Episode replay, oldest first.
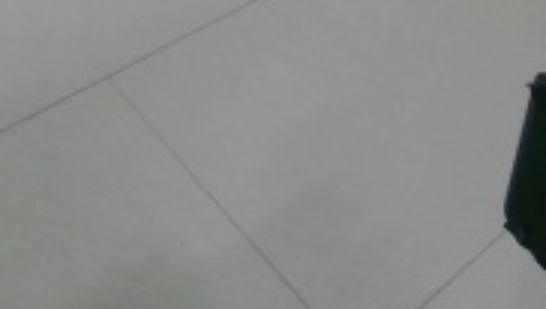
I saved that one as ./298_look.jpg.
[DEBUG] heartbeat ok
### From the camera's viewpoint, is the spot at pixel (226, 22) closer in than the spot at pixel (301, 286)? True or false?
False

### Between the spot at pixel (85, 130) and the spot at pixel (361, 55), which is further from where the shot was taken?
The spot at pixel (361, 55)

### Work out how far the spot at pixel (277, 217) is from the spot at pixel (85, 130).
0.051 m

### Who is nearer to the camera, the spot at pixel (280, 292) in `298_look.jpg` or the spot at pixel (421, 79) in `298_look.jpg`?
The spot at pixel (280, 292) in `298_look.jpg`

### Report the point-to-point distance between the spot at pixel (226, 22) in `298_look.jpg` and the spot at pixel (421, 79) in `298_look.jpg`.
0.057 m

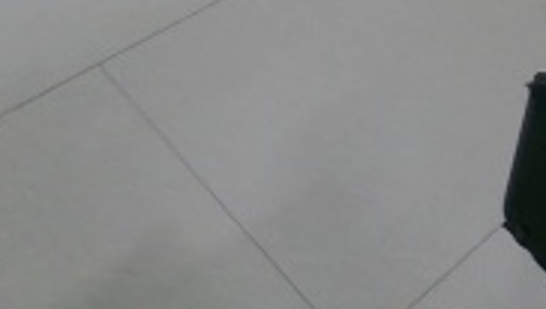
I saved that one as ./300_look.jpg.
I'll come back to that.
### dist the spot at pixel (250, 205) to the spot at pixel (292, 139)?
0.022 m

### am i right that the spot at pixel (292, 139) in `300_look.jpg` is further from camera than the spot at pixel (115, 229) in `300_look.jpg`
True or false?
True

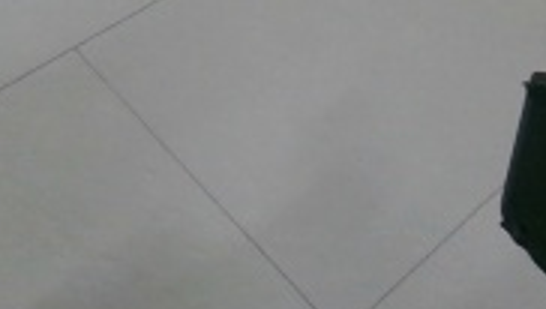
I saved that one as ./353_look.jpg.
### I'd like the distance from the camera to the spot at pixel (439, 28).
0.181 m

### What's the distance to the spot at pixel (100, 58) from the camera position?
0.157 m

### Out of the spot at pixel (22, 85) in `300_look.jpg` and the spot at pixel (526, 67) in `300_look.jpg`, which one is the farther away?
The spot at pixel (526, 67) in `300_look.jpg`

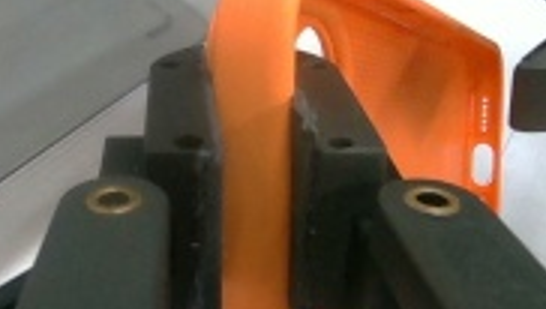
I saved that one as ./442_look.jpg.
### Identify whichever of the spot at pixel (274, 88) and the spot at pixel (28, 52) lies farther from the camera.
The spot at pixel (28, 52)

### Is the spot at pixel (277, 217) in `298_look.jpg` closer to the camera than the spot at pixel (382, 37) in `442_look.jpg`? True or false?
True

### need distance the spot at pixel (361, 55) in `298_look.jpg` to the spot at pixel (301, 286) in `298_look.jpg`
0.074 m

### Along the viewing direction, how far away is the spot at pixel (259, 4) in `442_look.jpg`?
0.104 m

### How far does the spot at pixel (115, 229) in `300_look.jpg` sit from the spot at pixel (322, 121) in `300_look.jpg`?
0.059 m

